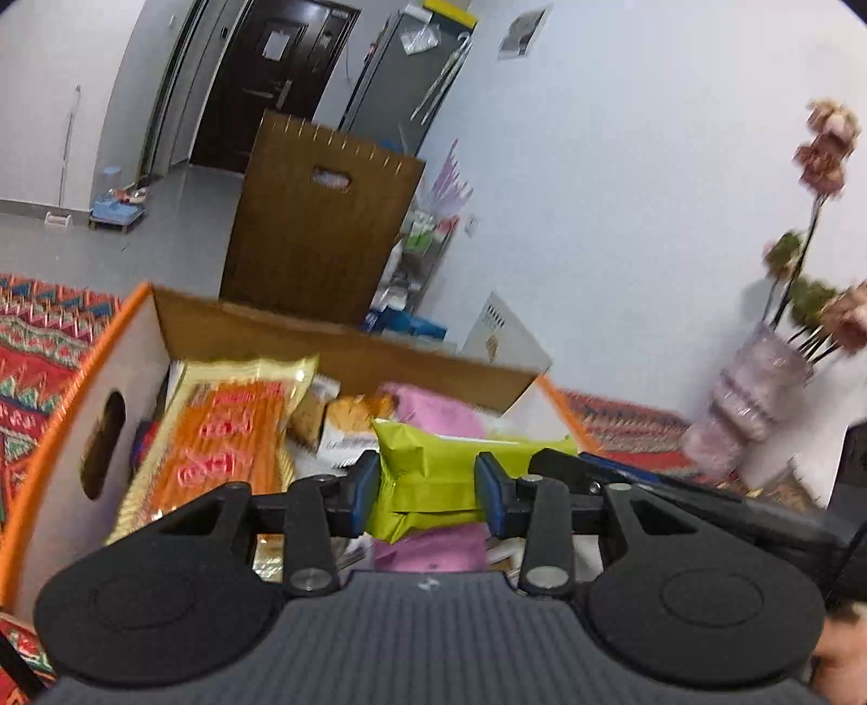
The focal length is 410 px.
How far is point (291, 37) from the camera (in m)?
2.927
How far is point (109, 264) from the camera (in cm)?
150.0
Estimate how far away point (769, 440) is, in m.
0.493
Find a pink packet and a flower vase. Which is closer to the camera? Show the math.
Pink packet: pixel (432, 412), depth ~ 28.0 cm
Flower vase: pixel (754, 392), depth ~ 43.2 cm
Depths: 28.0 < 43.2
Closer: pink packet
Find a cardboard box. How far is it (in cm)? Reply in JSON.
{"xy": [146, 319], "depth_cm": 21.0}
